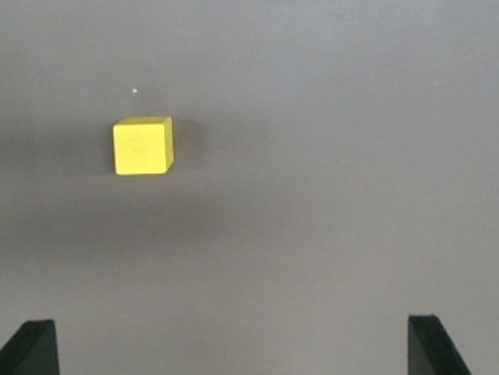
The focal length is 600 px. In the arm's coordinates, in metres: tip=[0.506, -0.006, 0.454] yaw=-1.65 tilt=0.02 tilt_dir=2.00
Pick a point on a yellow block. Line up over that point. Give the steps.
Yellow block: at (142, 148)
Spot straight below the gripper: (264, 114)
Gap right in the image ≈ -0.116 m
Gap up in the image ≈ -0.022 m
Image right, in the arm's axes = (cos(yaw), sin(yaw)) = (cos(-1.65), sin(-1.65)) = (-0.079, -0.997)
Image up, in the arm's axes = (-sin(yaw), cos(yaw)) = (0.997, -0.079)
Move = gap right * image right + gap up * image up = -0.116 * (-0.079, -0.997) + (-0.022) * (0.997, -0.079) = (-0.013, 0.117) m
Goal = tip + move = (0.506, -0.006) + (-0.013, 0.117) = (0.493, 0.111) m
Length of the move = sqrt((-0.013)^2 + 0.117^2) = 0.118 m
Lined up already (within 0.02 m)? 0.118 >= 0.02, so no
